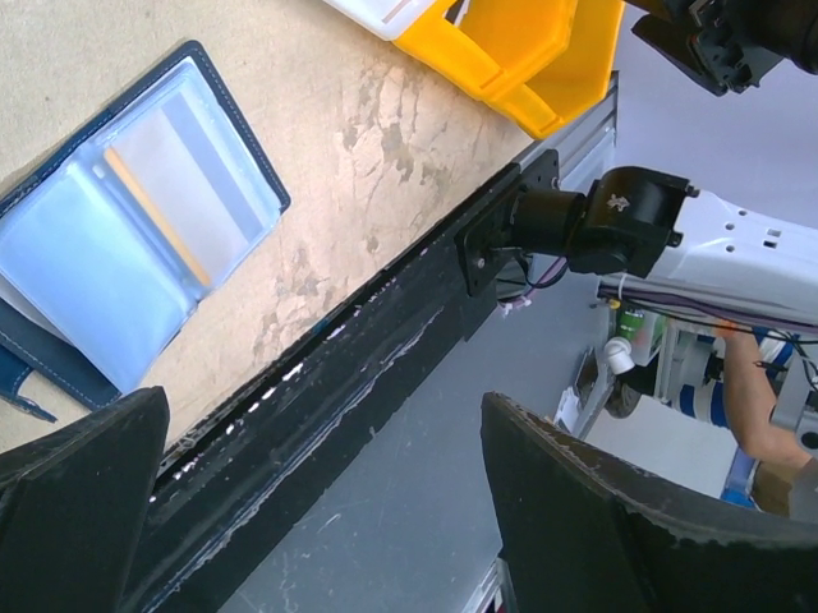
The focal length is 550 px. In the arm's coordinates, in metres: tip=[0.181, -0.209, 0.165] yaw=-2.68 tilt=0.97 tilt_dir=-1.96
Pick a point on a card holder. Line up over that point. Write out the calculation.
Card holder: pixel (81, 271)
Going straight down, the gripper lands at: (93, 307)
Offset right in the image ~ -0.002 m
Offset up in the image ~ 0.016 m
Image right, in the arm's axes = (cos(yaw), sin(yaw)) = (cos(-2.68), sin(-2.68)) = (-0.895, -0.445)
Image up, in the arm's axes = (-sin(yaw), cos(yaw)) = (0.445, -0.895)
Move = offset right * image right + offset up * image up = -0.002 * (-0.895, -0.445) + 0.016 * (0.445, -0.895) = (0.009, -0.013) m
Goal = tip + move = (0.181, -0.209) + (0.009, -0.013) = (0.190, -0.222) m
Length of the move = sqrt(0.009**2 + (-0.013)**2) = 0.016 m
Already lined up (within 0.02 m)? 0.016 < 0.02, so yes
